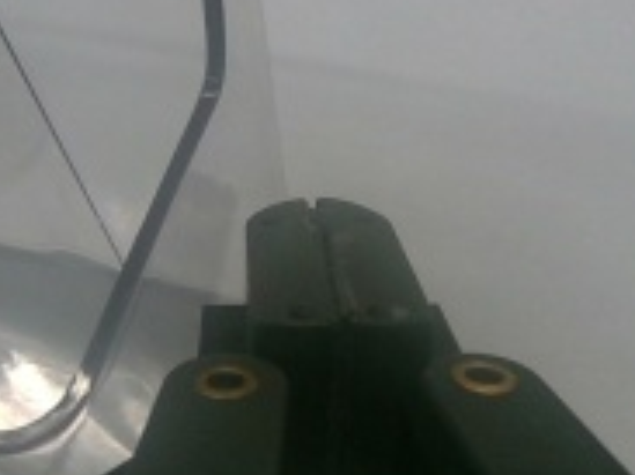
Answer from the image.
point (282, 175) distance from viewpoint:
7.2 inches
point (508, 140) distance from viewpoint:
7.3 inches
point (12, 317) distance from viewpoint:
6.4 inches
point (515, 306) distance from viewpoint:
6.3 inches
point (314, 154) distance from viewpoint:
7.3 inches
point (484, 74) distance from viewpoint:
7.8 inches
